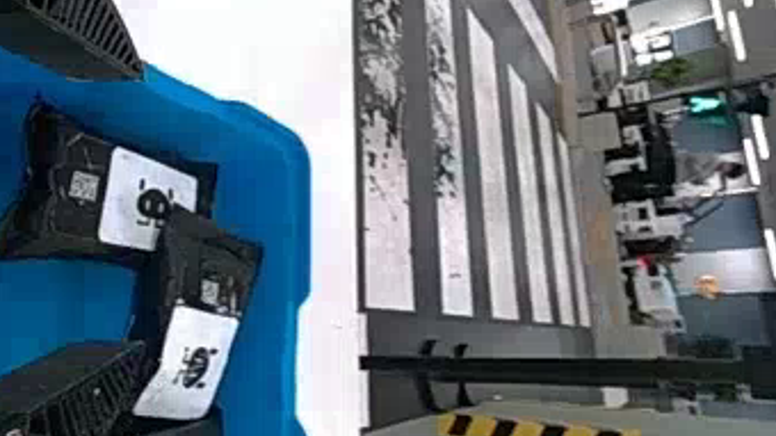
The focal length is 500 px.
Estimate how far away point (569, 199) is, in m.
5.594
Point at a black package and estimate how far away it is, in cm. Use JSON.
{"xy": [197, 281], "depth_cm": 29.8}
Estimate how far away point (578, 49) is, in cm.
631.0
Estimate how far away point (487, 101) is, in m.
3.643
